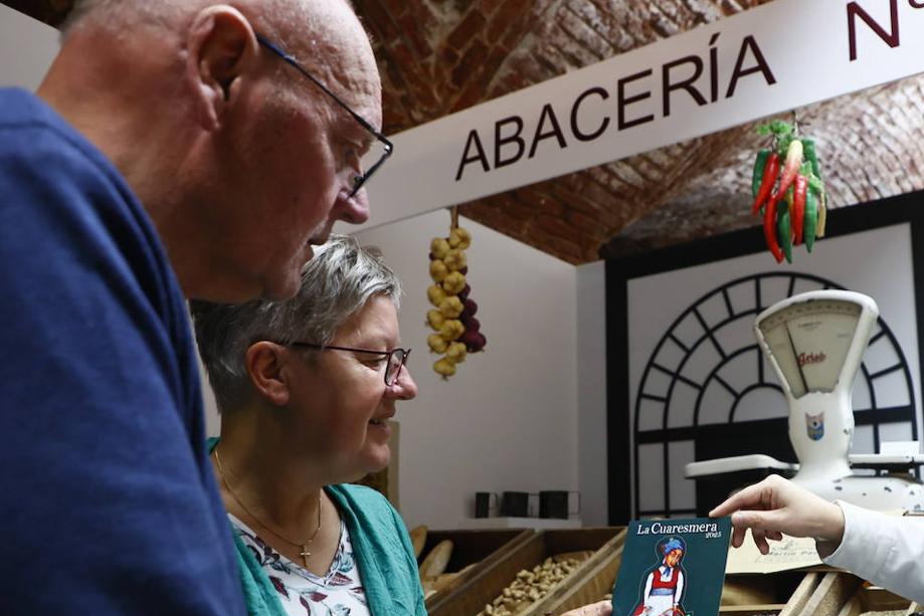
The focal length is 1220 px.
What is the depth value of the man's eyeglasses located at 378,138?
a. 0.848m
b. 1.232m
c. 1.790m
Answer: a.
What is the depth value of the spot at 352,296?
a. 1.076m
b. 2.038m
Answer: a.
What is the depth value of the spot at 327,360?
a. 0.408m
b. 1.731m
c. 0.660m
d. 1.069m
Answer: d.
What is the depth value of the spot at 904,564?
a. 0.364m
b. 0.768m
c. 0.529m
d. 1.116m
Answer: d.
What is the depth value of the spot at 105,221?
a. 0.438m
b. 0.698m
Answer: b.
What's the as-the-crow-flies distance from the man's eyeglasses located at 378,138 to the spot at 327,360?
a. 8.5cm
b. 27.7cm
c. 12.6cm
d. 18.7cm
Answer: b.
